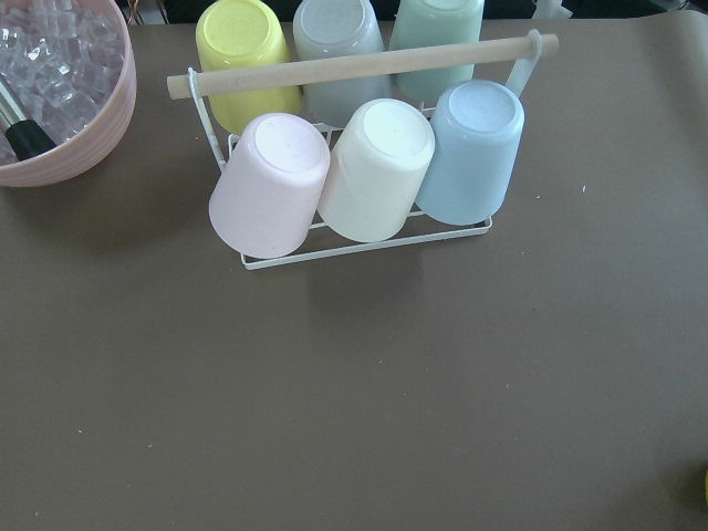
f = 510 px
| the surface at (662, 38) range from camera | 0.556m |
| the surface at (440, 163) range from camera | 0.349m |
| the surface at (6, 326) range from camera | 0.436m |
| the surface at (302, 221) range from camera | 0.356m |
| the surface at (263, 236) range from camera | 0.352m |
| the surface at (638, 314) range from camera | 0.463m |
